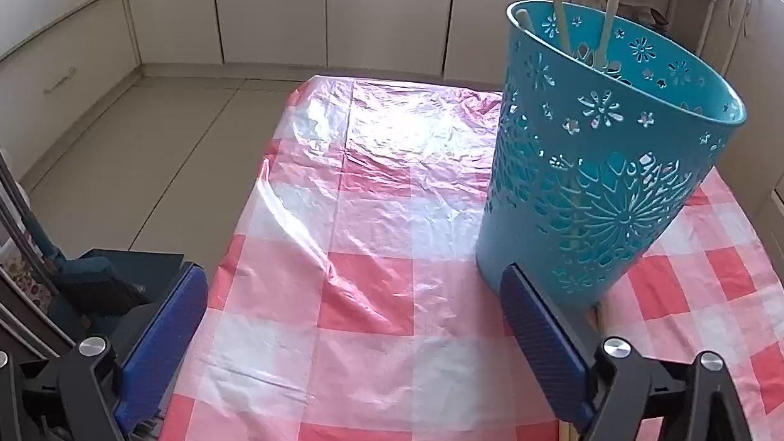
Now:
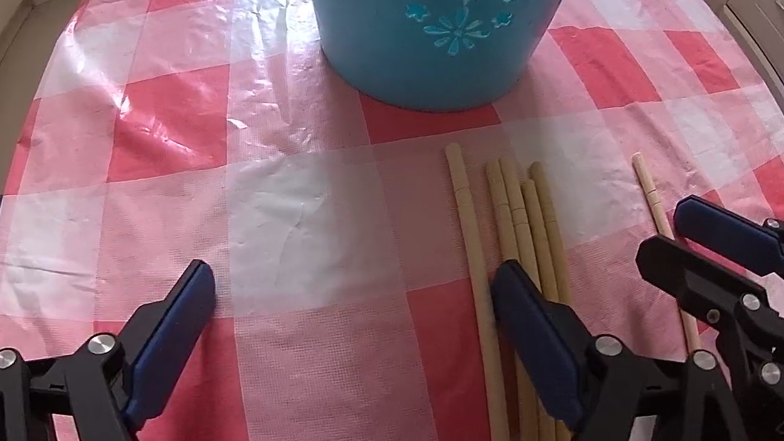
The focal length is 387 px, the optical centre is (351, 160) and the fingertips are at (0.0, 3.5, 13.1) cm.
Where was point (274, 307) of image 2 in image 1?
[439, 428]
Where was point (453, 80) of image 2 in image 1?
[562, 304]
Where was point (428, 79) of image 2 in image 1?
[548, 302]
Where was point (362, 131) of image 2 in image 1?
[500, 326]
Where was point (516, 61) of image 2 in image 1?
[599, 293]
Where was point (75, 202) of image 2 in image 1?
[286, 335]
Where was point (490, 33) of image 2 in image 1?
[592, 284]
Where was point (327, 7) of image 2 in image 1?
[500, 248]
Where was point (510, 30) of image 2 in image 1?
[603, 281]
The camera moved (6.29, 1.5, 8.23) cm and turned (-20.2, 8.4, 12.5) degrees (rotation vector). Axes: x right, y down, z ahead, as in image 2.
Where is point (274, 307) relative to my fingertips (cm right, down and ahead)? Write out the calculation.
In image 1: (439, 428)
Lens distortion: too large to triangulate
Depth ~ 11.3 cm
Right of the camera ~ -2.4 cm
Down from the camera ~ 4.6 cm
From the fingertips = (right, down, depth) - fingertips = (-2.4, 4.6, 11.3) - (0.0, 3.5, 13.1) = (-2.4, 1.1, -1.8) cm
Would closing now pinch that exact spot? maybe
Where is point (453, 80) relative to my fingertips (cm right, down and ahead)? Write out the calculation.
In image 1: (562, 304)
Lens distortion: too large to triangulate
Depth ~ 13.5 cm
Right of the camera ~ 3.7 cm
Down from the camera ~ -2.9 cm
From the fingertips = (right, down, depth) - fingertips = (3.7, -2.9, 13.5) - (0.0, 3.5, 13.1) = (3.7, -6.4, 0.4) cm
Would closing now pinch that exact spot? no
